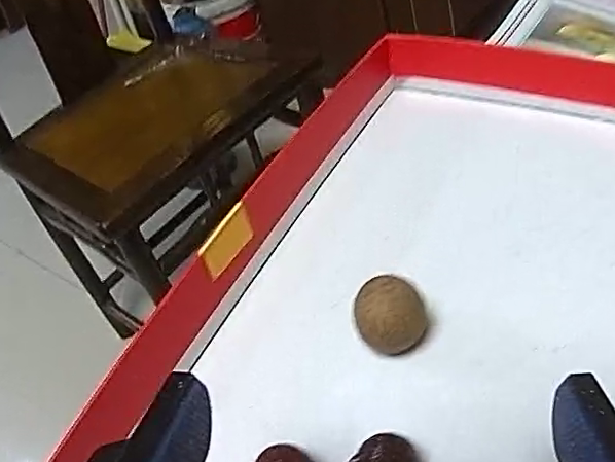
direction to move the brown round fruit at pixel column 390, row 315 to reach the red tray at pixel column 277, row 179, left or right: left
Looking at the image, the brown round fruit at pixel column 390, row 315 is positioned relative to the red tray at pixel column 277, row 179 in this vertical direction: down.
